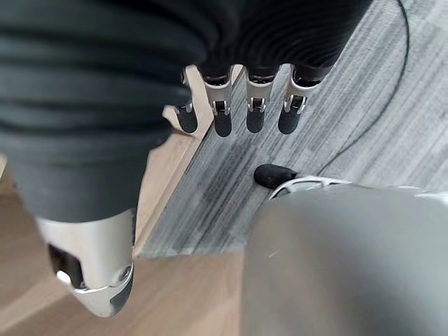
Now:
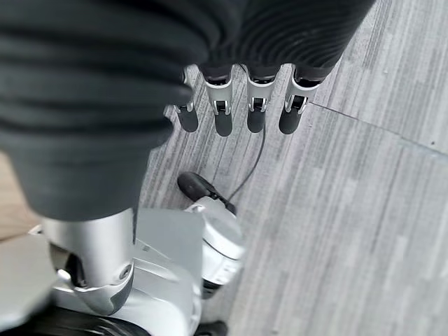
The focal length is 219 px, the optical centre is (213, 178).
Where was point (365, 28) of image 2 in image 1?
out of view
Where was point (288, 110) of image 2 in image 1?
on the gripper
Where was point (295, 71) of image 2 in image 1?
on the gripper
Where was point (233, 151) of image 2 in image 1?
[392, 97]
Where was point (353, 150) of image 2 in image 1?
out of view
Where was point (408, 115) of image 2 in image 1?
out of view
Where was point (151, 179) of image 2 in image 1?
hidden
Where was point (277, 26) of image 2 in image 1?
on the gripper
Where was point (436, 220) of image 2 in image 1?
out of view
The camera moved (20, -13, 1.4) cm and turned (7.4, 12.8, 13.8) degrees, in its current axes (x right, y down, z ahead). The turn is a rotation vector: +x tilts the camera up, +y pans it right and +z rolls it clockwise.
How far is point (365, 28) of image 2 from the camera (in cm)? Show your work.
Match in image 1: out of view, so can't triangulate
Depth ≈ 65.1 cm
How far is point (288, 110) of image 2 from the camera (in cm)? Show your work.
Match in image 1: it moves with the camera, so can't triangulate
Depth ≈ 15.7 cm
